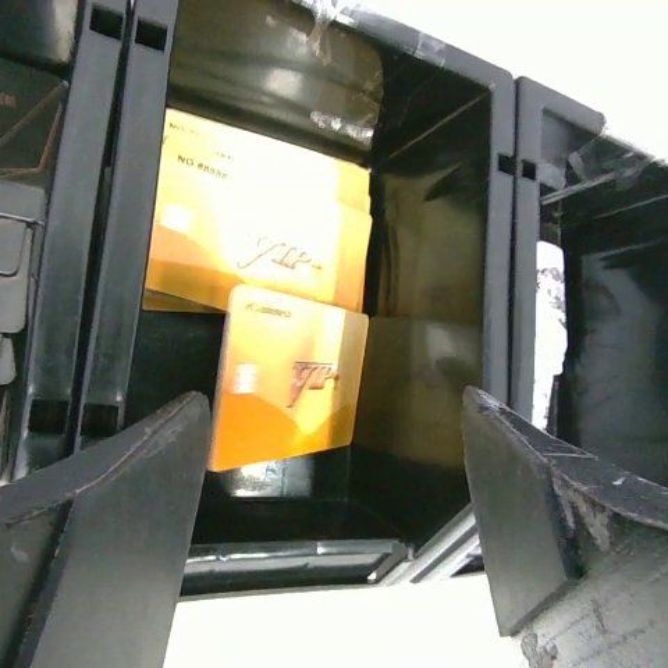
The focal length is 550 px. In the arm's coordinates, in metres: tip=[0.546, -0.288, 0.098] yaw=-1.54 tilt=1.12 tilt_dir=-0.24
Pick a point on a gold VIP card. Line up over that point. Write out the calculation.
Gold VIP card: pixel (292, 351)
Where the gripper would land: (268, 410)
Offset right in the image: about 0.010 m
Offset up in the image: about 0.022 m
Image right, in the arm's axes = (cos(yaw), sin(yaw)) = (cos(-1.54), sin(-1.54)) = (0.031, -1.000)
Image up, in the arm's axes = (-sin(yaw), cos(yaw)) = (1.000, 0.031)
Move = offset right * image right + offset up * image up = 0.010 * (0.031, -1.000) + 0.022 * (1.000, 0.031) = (0.022, -0.009) m
New position = tip + move = (0.546, -0.288) + (0.022, -0.009) = (0.568, -0.297) m
Length of the move = sqrt(0.022^2 + (-0.009)^2) = 0.024 m
Lined up to begin with (within 0.02 m)? 0.024 >= 0.02, so no
